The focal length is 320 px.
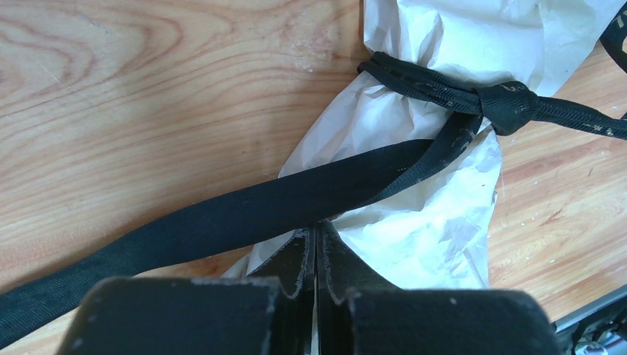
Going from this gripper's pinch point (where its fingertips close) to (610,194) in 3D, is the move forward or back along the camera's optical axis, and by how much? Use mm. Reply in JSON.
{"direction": "forward", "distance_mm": 140}

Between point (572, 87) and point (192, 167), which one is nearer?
point (192, 167)

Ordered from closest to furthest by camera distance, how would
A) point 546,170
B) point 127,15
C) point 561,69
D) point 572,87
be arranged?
point 127,15
point 561,69
point 572,87
point 546,170

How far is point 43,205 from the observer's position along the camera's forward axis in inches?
4.76

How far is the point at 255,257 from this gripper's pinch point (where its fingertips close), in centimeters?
3.7

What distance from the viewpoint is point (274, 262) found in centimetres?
8.8

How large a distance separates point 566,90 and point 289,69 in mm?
182

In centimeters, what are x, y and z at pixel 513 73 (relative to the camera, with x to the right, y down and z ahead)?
(7.5, -4.1, 12.2)

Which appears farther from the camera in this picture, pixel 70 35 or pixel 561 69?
pixel 561 69

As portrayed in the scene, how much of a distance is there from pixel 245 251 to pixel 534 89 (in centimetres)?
15.1

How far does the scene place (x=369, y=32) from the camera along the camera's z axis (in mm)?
128

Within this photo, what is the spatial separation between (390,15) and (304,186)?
0.076m

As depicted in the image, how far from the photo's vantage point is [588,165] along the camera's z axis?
0.826 feet

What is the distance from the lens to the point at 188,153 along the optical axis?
0.132m

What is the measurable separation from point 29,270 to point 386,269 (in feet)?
0.506

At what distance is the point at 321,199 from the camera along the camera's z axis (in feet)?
0.469

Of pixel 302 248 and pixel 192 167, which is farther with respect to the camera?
pixel 192 167

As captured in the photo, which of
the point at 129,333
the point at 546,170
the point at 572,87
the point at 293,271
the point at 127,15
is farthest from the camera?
the point at 546,170

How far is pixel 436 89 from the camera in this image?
0.384ft

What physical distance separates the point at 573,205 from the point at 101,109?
1.129 ft

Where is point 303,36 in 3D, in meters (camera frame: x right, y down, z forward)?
(-0.006, -0.057, 0.126)

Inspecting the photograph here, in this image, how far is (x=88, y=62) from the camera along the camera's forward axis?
105mm

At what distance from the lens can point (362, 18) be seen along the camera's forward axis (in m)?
0.131

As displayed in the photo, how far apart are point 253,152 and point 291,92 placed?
3.1 centimetres

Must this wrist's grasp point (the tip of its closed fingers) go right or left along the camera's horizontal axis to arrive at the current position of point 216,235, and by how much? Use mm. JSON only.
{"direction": "left", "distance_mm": 46}

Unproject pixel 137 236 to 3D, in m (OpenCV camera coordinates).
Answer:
(-0.079, 0.024, 0.137)

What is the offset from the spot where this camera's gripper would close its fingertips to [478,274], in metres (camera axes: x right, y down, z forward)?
(0.090, 0.034, 0.026)
